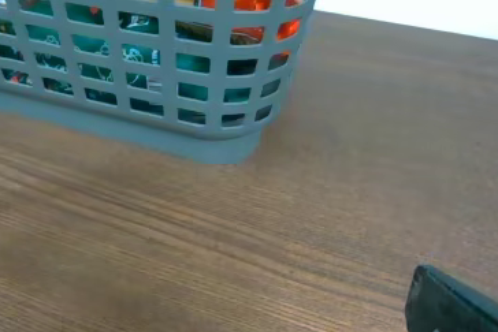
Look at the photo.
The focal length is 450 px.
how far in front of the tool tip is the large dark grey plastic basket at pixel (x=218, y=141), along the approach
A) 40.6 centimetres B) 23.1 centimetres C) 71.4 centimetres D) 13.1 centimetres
B
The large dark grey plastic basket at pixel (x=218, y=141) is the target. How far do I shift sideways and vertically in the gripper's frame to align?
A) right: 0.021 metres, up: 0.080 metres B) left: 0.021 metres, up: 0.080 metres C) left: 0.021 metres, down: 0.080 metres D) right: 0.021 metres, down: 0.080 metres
D
